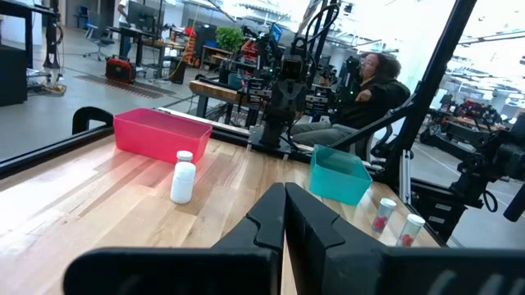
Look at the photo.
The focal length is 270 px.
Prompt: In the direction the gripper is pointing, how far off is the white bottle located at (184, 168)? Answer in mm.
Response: 290 mm

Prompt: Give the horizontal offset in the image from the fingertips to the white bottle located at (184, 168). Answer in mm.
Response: left by 137 mm

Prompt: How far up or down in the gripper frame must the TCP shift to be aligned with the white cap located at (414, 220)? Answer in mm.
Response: down by 211 mm

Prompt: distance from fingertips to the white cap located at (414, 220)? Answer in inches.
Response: 17.0 in

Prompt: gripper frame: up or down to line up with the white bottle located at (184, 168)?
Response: down

